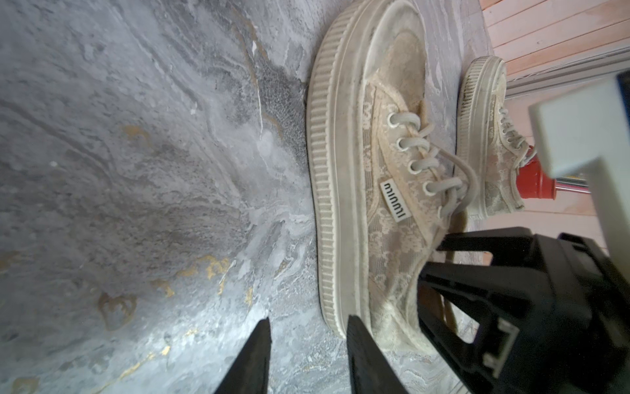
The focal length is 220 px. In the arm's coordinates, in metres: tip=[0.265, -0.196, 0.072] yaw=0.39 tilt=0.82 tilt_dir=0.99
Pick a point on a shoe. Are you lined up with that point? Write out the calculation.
Shoe: pixel (375, 191)
Spot straight below the gripper: (248, 285)
Offset right in the picture: about 0.061 m
Offset up in the picture: about 0.054 m
Picture right, in the arm's axes = (cos(yaw), sin(yaw)) = (cos(0.39), sin(0.39)) = (0.925, 0.380)
Picture up, in the arm's axes = (-sin(yaw), cos(yaw)) = (-0.380, 0.925)
Move = offset right * picture right + offset up * picture up = 0.061 * (0.925, 0.380) + 0.054 * (-0.380, 0.925) = (0.036, 0.073) m
Goal = tip + move = (0.265, -0.196) + (0.036, 0.073) = (0.301, -0.123) m
Distance to move = sqrt(0.036^2 + 0.073^2) = 0.081 m
Lined up (within 0.02 m)? 0.081 >= 0.02, so no
